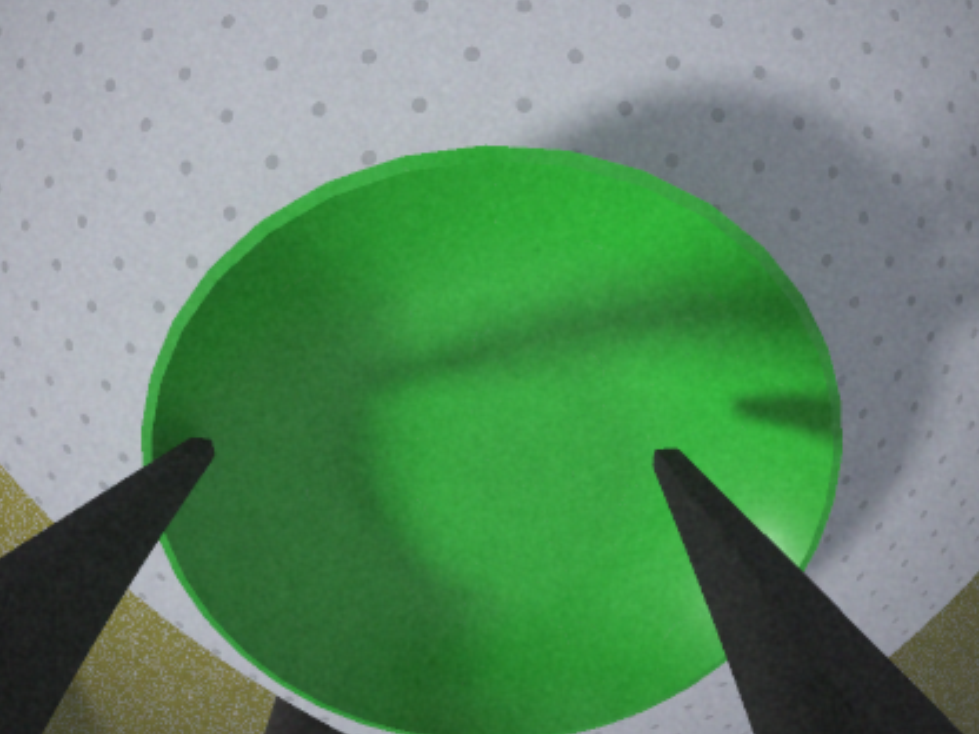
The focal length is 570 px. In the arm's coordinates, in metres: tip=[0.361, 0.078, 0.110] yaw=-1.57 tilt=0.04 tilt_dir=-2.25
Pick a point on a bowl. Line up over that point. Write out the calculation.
Bowl: pixel (485, 438)
Where the gripper would land: (431, 416)
Error right in the image: about 0.015 m
Error up in the image: about -0.007 m
Image right, in the arm's axes = (cos(yaw), sin(yaw)) = (cos(-1.57), sin(-1.57)) = (0.001, -1.000)
Image up, in the arm's axes = (-sin(yaw), cos(yaw)) = (1.000, 0.001)
Move = error right * image right + error up * image up = 0.015 * (0.001, -1.000) + (-0.007) * (1.000, 0.001) = (-0.007, -0.015) m
Target = tip + move = (0.361, 0.078) + (-0.007, -0.015) = (0.354, 0.063) m
Length of the move = sqrt((-0.007)^2 + (-0.015)^2) = 0.017 m
Lined up before moving (within 0.02 m)? 0.017 < 0.02, so yes
